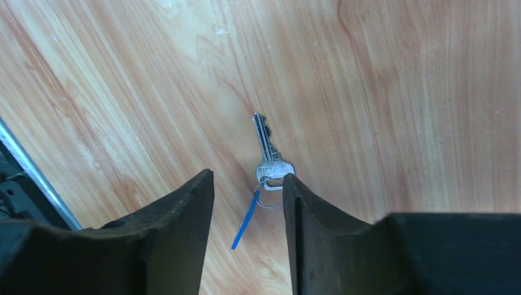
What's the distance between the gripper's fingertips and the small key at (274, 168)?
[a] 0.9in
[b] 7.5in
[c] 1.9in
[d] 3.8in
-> [a] 0.9in
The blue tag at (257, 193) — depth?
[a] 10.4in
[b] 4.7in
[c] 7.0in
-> [c] 7.0in
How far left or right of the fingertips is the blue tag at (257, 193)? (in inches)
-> 0.2in to the right
